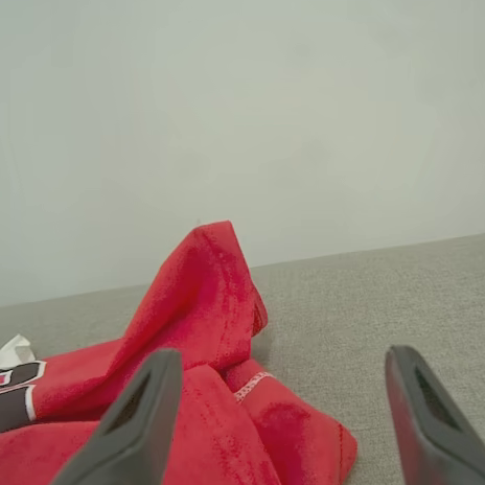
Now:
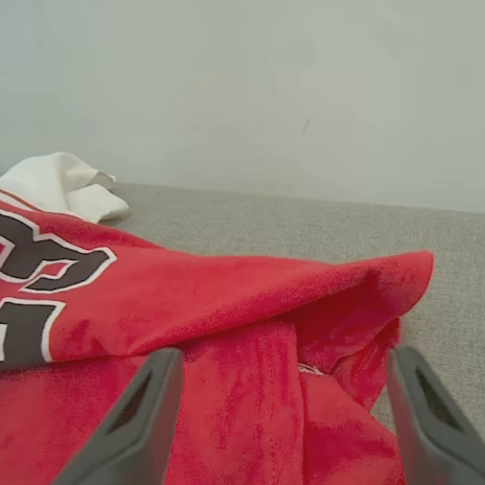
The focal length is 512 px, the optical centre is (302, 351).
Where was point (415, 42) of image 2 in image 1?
[260, 148]
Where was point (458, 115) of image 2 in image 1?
[308, 192]
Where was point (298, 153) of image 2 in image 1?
hidden
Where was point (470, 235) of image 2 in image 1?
[322, 269]
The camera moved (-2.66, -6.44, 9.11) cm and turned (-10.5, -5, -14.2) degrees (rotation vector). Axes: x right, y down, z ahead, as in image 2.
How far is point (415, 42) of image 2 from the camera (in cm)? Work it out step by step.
In image 1: (260, 148)
Lens distortion: small
With the camera's turn undone = (260, 148) rotated by (10.5, 5, 14.2) degrees = (371, 31)
Parallax in x = 371 − 415 = -44 px
Pixels from centre = 371 − 302 = 69 px
Depth = (focal length × move right − pixels from centre × move ahead) ÷ parallax = (512 × (-2.66) − 69 × 9.11) ÷ (-44) = (-1361.92 − 628.59) ÷ (-44) = -1990.51 ÷ (-44) = 45.2 cm
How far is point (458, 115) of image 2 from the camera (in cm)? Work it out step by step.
In image 1: (308, 192)
Lens distortion: small
With the camera's turn undone = (308, 192) rotated by (10.5, 5, 14.2) degrees = (409, 94)
Parallax in x = 409 − 458 = -49 px
Pixels from centre = 409 − 302 = 107 px
Depth = (focal length × move right − pixels from centre × move ahead) ÷ parallax = (512 × (-2.66) − 107 × 9.11) ÷ (-49) = (-1361.92 − 974.77) ÷ (-49) = -2336.69 ÷ (-49) = 47.7 cm
